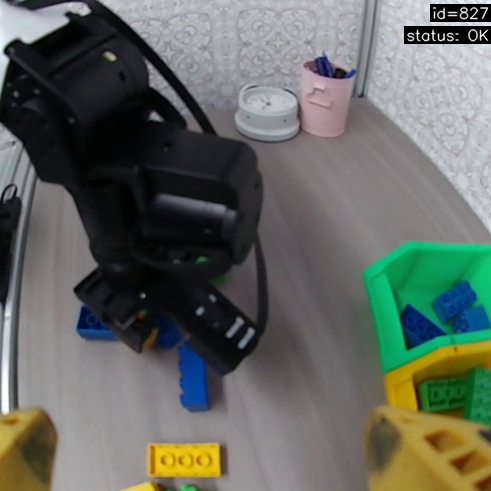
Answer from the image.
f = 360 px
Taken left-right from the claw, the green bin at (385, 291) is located 0.178 m right.
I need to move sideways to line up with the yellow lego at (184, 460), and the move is 0.027 m left.
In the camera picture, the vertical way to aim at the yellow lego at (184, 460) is down.
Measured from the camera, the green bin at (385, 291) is 0.334 m away.
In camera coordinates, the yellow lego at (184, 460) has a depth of 0.279 m.
